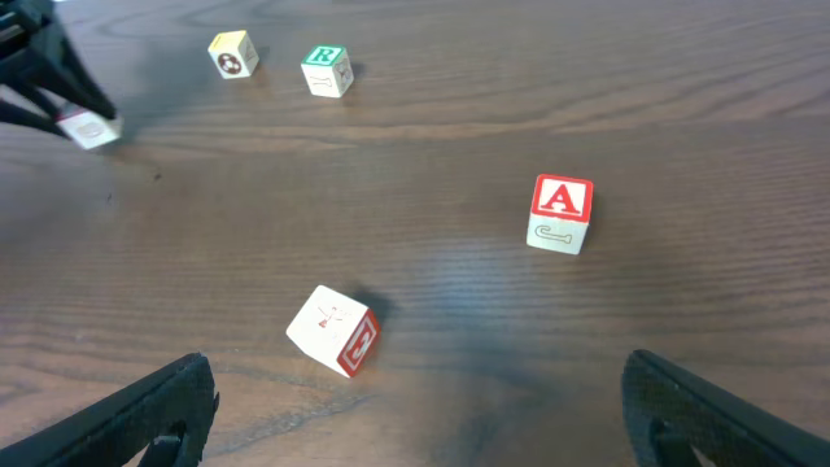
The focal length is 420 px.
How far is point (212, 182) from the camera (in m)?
0.315
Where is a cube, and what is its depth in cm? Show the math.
Pixel: (563, 195)
Edge pixels: (554, 249), (567, 178)
Size in pixels = sqrt((567 - 554)^2 + (249 - 178)^2) = 72 px
Real size: about 4.0 cm
Depth = focal length * real size / size in pixels = 420 * 4.0 / 72 = 23.3 cm
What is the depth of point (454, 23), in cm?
40.0
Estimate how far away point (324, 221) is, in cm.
27.7
